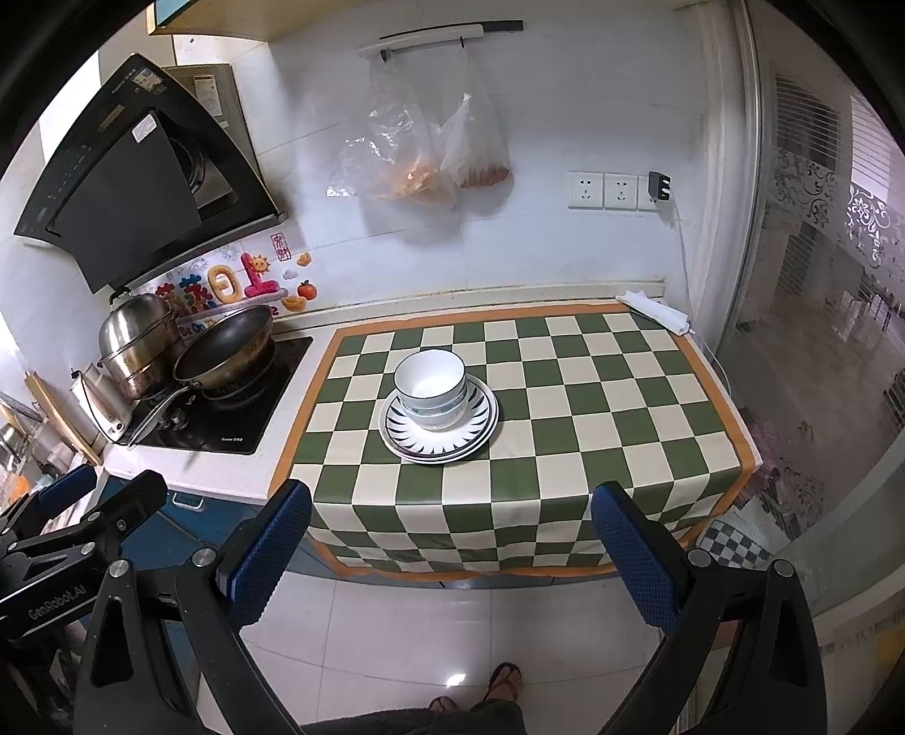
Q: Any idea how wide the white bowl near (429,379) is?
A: 4.1 in
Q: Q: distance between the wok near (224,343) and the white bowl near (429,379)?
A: 24.9 in
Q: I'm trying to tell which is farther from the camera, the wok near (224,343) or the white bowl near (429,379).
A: the wok
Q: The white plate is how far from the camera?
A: 21.8 in
